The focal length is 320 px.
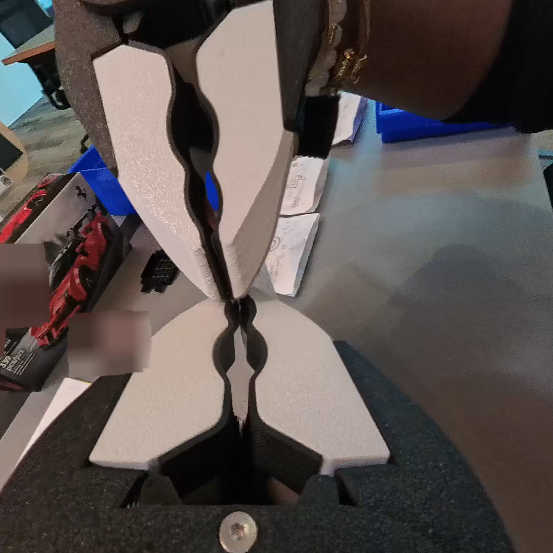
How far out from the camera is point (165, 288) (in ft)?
1.431

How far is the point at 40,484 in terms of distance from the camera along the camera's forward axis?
0.051 metres

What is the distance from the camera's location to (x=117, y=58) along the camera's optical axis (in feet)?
0.365

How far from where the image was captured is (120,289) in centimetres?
45.6

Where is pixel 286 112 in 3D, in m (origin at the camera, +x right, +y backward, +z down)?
(0.002, -0.106, -0.049)

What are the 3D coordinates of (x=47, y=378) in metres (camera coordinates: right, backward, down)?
(-0.304, -0.372, 0.136)

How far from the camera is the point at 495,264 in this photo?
353 millimetres

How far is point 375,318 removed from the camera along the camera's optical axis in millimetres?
339

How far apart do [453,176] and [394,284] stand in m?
0.189

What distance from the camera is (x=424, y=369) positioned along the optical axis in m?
0.294

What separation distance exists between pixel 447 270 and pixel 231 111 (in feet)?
1.050

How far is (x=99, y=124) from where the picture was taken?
0.109 m

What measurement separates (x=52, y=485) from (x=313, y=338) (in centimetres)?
7.3

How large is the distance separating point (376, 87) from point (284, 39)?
170mm

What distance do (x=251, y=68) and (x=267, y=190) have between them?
3.8 centimetres

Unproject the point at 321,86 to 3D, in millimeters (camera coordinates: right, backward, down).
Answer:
(24, -212, -112)

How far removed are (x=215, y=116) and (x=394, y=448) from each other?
106mm

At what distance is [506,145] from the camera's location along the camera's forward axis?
47.3cm
